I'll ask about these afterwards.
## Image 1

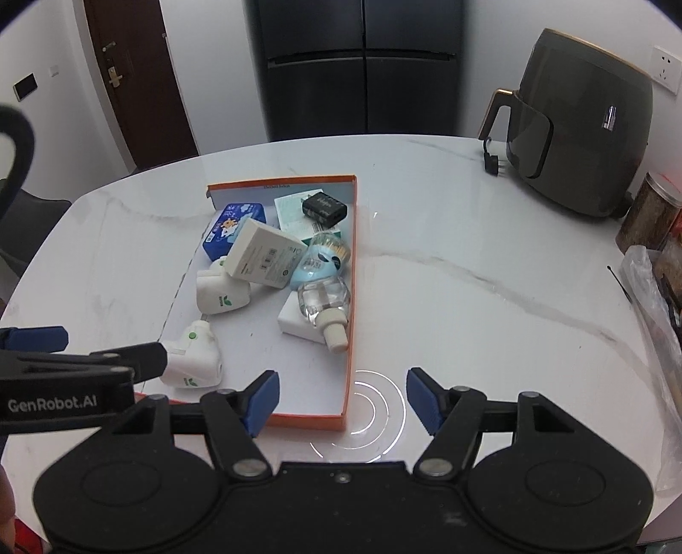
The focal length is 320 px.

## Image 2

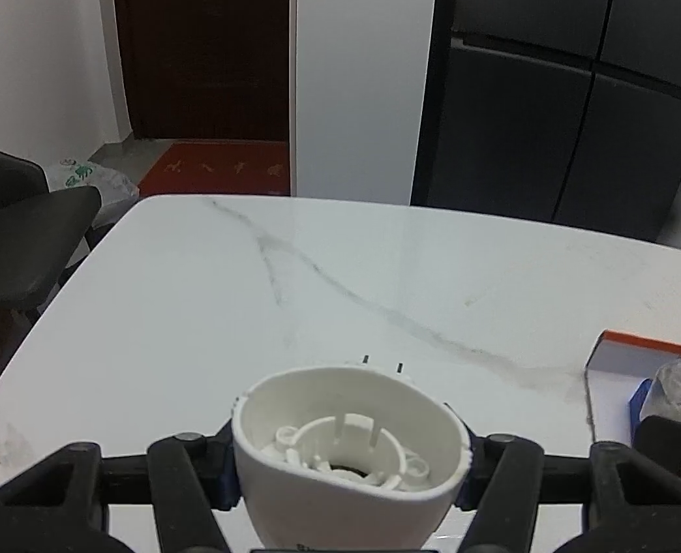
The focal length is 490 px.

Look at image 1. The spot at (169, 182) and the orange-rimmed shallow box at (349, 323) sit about 0.54 m from each other.
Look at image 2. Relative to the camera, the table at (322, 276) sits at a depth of 0.49 m.
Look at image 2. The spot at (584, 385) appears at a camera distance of 0.39 m.
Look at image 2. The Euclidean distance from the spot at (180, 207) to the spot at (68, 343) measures 0.24 m.
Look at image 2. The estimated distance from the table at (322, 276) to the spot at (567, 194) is 1.13 m.
